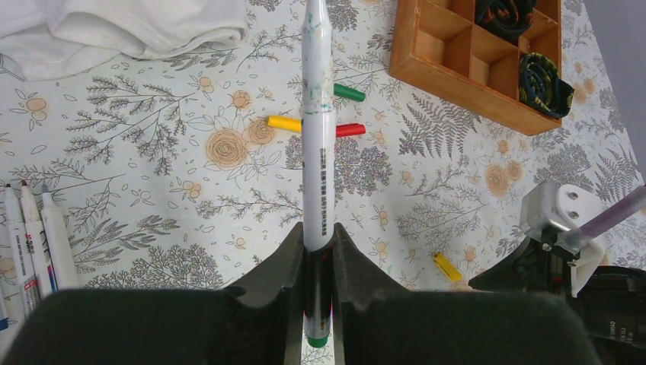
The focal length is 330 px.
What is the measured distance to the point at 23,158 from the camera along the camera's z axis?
10.36 inches

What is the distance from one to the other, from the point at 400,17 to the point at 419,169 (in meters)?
0.202

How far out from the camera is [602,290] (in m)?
0.252

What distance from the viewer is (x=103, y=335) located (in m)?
0.031

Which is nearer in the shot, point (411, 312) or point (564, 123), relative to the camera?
point (411, 312)

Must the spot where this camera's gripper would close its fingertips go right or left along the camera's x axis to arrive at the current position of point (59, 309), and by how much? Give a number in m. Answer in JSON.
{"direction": "left", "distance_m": 0.025}

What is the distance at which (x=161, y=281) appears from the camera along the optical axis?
285 mm

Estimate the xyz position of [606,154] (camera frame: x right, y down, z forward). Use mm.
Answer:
(497, -54, 572)

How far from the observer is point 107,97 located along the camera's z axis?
0.294 metres

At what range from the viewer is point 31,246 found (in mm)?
249

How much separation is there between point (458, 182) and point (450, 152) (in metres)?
0.041

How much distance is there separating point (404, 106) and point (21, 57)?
38.4cm

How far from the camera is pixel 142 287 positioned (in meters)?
0.279

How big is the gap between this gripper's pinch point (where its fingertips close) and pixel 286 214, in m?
0.192

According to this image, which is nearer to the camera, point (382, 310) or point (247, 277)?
point (382, 310)

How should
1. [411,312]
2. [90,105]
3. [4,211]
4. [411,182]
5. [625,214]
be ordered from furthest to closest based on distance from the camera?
[411,182] → [90,105] → [4,211] → [625,214] → [411,312]

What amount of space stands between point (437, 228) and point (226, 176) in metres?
0.259

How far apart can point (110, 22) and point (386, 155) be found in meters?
0.299

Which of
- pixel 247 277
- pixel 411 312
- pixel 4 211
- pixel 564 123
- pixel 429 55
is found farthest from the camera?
pixel 564 123

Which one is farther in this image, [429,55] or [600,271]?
[429,55]

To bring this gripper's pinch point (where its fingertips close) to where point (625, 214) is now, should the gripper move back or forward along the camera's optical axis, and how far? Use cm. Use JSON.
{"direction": "forward", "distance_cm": 4.0}

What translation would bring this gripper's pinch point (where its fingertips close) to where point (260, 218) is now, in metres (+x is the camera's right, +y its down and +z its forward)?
(-0.061, 0.014, 0.178)

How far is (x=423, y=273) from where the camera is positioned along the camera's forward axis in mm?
388

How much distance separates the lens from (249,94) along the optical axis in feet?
1.131

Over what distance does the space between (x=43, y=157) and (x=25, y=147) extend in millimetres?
15

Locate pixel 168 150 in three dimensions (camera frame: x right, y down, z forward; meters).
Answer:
(-0.146, -0.033, 0.306)

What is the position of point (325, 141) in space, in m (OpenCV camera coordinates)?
(0.000, -0.012, 0.092)
